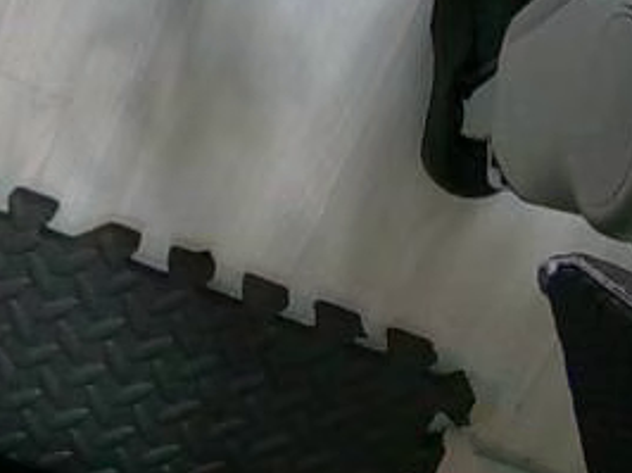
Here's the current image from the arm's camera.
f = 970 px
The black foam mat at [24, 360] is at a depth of 0.649 m.
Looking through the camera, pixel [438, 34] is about 0.606 m away.
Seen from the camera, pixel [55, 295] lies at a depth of 0.636 m.
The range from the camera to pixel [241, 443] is 0.681 m.
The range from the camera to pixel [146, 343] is 0.651 m.
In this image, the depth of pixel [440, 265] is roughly 0.653 m.
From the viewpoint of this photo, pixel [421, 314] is 0.665 m away.
